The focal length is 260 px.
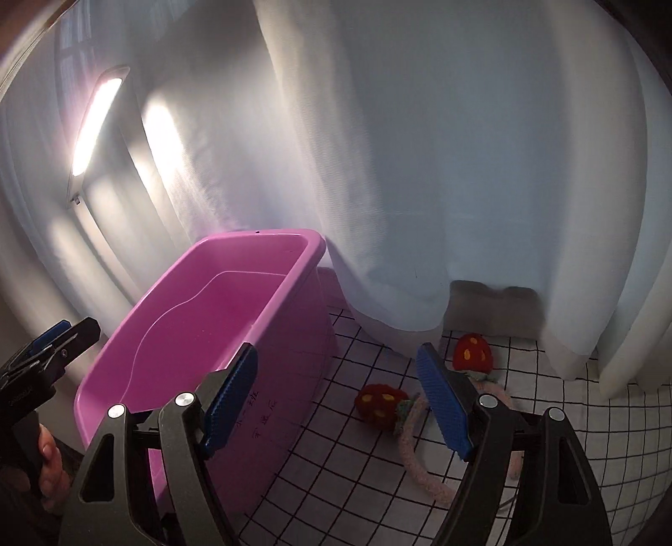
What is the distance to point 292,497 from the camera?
0.762 feet

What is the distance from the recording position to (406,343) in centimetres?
32.5

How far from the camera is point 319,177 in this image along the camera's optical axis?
0.21m

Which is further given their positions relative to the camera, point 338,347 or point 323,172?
point 338,347

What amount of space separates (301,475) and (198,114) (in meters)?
0.47

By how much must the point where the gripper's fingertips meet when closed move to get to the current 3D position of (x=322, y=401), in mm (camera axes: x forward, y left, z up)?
(200, 22, -120)

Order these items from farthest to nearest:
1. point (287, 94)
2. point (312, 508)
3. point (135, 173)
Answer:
point (135, 173), point (312, 508), point (287, 94)

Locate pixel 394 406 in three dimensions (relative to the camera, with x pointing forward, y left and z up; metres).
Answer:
(0.263, -0.064, -0.134)

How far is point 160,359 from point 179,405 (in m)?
0.34

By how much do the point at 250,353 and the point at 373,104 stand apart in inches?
6.59

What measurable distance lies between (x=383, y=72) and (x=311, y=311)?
0.796ft

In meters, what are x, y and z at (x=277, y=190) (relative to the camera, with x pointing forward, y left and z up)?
(0.335, 0.084, 0.134)

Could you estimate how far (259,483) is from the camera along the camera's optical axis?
0.23m

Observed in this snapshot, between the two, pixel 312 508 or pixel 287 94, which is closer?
pixel 287 94

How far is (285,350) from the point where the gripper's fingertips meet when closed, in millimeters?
130

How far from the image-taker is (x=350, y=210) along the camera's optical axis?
213mm

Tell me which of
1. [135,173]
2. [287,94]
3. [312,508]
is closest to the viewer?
[287,94]

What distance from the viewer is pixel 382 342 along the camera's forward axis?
0.37m

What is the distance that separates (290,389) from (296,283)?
0.12 m

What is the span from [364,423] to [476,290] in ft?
0.73

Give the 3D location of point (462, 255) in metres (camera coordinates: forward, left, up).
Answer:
(0.283, -0.149, 0.037)

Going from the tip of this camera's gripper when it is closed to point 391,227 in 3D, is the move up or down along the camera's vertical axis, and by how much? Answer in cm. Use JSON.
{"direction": "up", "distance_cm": 8.6}

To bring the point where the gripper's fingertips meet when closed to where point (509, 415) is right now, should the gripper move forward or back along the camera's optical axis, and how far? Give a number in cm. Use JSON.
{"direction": "back", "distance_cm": 6.8}

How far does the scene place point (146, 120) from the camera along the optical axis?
23.3 centimetres

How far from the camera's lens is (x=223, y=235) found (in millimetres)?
355

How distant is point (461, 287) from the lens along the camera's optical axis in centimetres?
31.1
